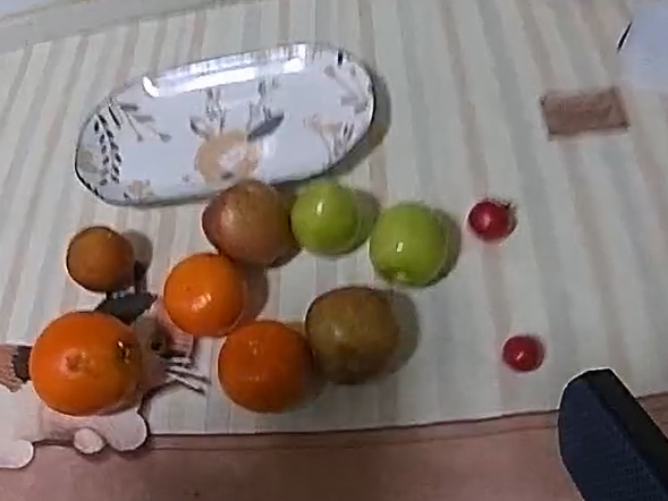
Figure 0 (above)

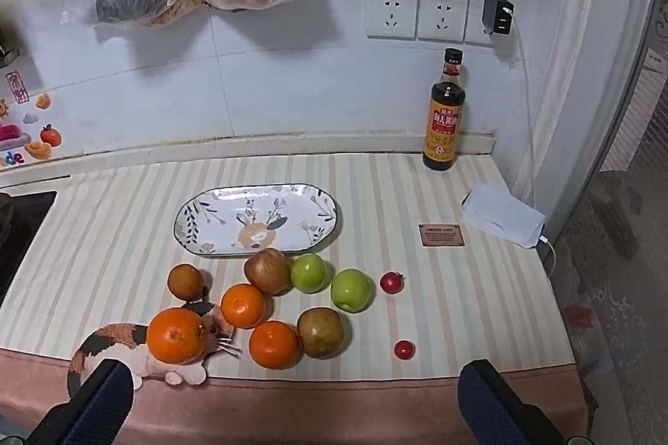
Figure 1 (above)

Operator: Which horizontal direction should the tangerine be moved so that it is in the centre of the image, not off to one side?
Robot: Right
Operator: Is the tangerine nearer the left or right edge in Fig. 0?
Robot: Left
